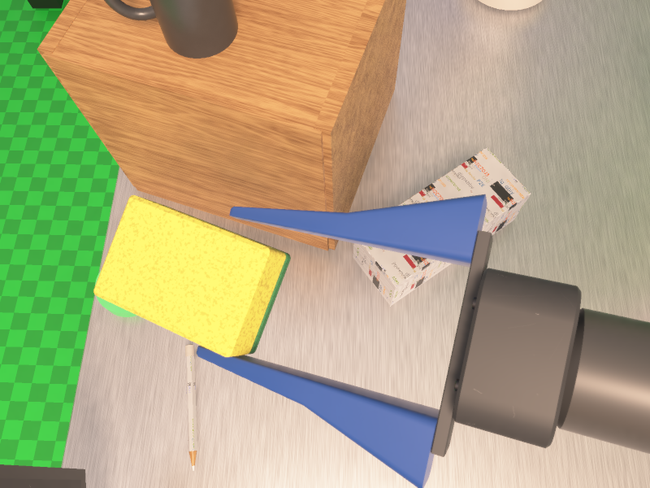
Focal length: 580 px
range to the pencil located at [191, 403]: 62 cm
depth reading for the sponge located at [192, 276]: 28 cm
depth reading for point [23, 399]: 142 cm
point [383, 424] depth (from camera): 25 cm
